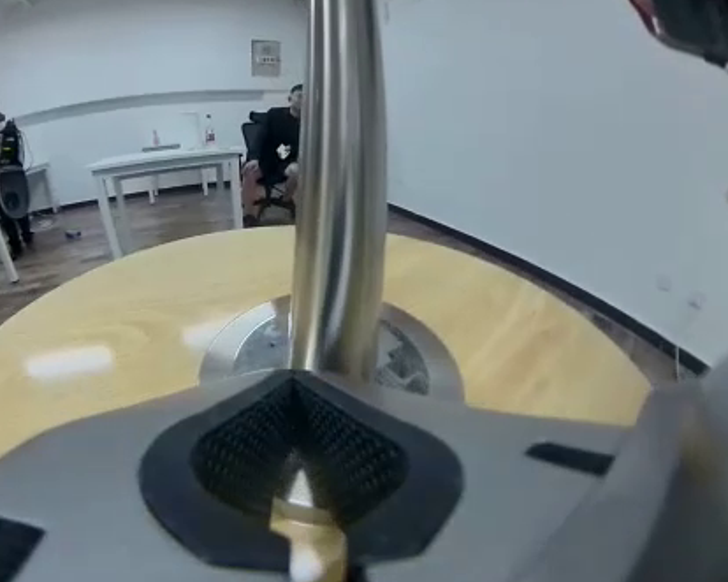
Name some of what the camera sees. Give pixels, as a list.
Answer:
- shiny stem [340, 138]

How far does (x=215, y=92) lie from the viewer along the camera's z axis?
2678mm

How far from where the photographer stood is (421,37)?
1876mm

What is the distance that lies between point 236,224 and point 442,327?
1.575 m

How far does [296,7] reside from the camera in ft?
8.450

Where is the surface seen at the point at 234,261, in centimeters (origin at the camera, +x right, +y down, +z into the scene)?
(-16.0, -3.4, 30.5)

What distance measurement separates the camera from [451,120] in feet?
6.852

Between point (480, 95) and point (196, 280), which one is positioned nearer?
point (196, 280)

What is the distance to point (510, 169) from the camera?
1.910 m

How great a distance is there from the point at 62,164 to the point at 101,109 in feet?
3.298

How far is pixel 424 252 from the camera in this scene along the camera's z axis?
37.1cm

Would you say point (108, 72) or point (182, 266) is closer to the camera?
point (182, 266)

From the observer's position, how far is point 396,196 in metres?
2.907

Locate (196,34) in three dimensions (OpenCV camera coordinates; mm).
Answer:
(-2086, -3474, 2050)

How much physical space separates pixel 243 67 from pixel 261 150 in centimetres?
222.3

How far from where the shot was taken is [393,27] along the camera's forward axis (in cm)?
199.5

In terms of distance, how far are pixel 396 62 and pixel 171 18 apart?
3.144 m

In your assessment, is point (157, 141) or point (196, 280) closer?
point (196, 280)
